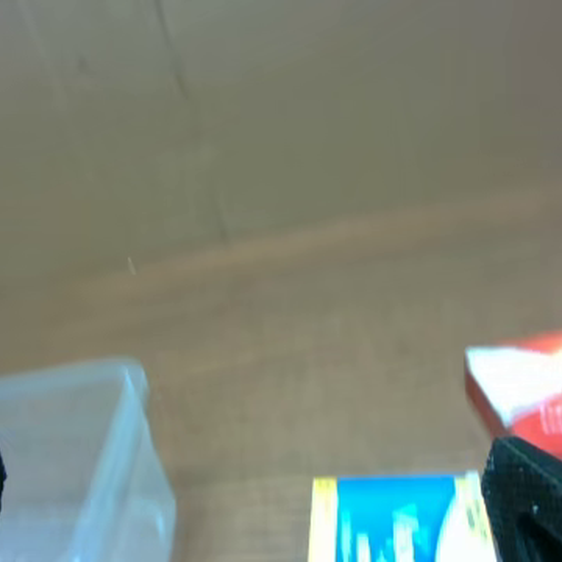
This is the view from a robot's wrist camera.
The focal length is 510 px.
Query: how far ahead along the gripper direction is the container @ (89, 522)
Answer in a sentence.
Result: The gripper's remaining advance to be level with the container @ (89, 522) is 6.3 cm.
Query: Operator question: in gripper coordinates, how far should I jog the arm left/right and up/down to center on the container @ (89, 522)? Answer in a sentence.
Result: The sideways and vertical offset from the gripper's axis to the container @ (89, 522) is 5.6 cm to the left and 9.2 cm down.
